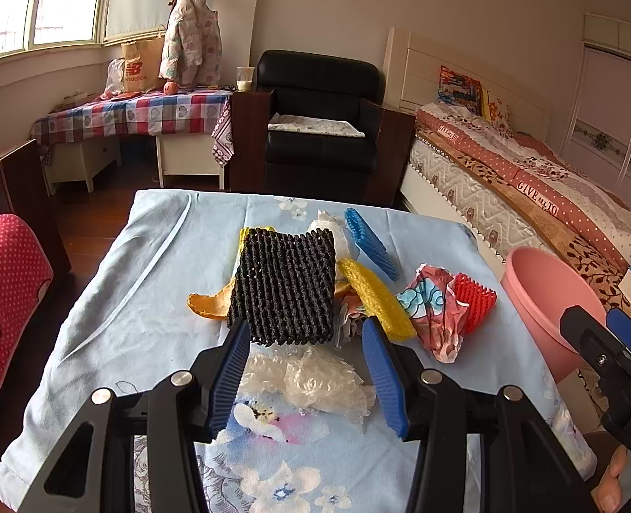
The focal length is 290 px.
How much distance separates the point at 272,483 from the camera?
0.145 m

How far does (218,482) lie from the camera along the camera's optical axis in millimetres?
138

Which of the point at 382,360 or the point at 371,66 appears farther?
the point at 371,66

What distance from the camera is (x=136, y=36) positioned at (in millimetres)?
1299

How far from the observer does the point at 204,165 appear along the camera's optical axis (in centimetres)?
140.0

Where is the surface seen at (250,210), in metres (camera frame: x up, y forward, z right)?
(0.066, 0.395, -0.092)

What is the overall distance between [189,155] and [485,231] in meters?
1.433

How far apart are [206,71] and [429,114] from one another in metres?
1.391

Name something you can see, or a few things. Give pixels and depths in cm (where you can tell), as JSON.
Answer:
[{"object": "orange peel", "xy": [208, 303], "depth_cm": 24.9}, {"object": "bubble wrap", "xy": [309, 377], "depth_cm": 18.0}, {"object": "black foam net", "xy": [284, 287]}]

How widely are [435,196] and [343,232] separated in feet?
3.560

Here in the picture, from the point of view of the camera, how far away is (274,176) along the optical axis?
140.2cm

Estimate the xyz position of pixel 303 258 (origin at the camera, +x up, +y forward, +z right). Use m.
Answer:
(-0.002, 0.231, -0.010)

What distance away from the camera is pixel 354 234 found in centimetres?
28.8

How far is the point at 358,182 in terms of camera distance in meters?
1.468

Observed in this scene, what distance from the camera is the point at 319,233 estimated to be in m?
0.245

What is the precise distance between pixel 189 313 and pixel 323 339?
0.138m

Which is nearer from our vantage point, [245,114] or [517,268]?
[517,268]

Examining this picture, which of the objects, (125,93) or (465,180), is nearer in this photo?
(465,180)
